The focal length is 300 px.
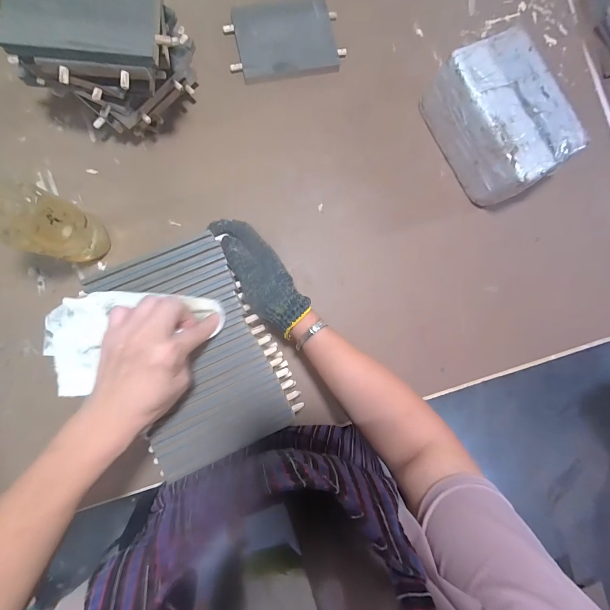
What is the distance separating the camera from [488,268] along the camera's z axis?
0.496 meters

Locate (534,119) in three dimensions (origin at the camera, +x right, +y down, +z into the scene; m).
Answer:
(0.313, -0.253, 0.407)

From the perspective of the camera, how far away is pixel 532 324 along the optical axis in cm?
50.2

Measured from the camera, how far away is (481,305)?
0.489m

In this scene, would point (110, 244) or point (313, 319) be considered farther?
point (110, 244)

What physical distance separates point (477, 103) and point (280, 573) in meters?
0.548

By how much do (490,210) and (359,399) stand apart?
402mm

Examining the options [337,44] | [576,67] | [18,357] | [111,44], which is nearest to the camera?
[111,44]

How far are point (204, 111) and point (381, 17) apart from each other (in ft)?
1.094

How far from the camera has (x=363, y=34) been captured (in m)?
0.495

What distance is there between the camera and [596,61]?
558mm

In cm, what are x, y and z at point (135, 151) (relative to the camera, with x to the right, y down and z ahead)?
(-26.2, -23.7, 45.9)

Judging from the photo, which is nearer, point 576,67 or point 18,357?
point 18,357

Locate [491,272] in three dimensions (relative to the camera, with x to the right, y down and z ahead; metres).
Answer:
(0.311, -0.054, 0.495)

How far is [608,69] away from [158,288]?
871 mm

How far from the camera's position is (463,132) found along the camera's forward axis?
0.440 m

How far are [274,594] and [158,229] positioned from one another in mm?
447

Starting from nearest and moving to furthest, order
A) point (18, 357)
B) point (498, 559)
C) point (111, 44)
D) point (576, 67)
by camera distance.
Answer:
point (498, 559) → point (111, 44) → point (18, 357) → point (576, 67)

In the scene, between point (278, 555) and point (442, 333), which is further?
point (442, 333)

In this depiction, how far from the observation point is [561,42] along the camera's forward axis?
53.7cm

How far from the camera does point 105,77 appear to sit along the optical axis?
339mm

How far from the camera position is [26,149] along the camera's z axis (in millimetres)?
443

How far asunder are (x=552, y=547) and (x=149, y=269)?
94.91 inches
